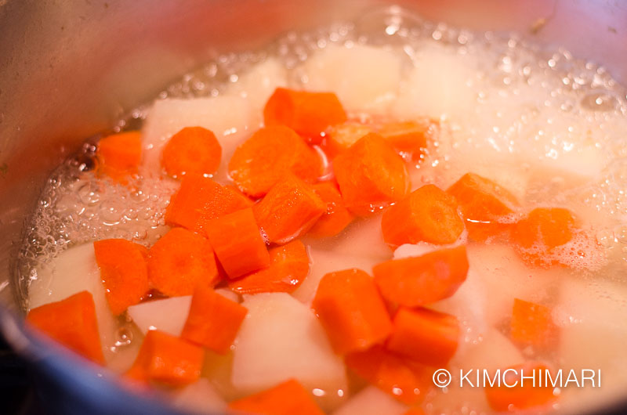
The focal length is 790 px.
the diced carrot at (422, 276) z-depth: 8.4 in
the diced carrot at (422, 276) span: 1.0 in
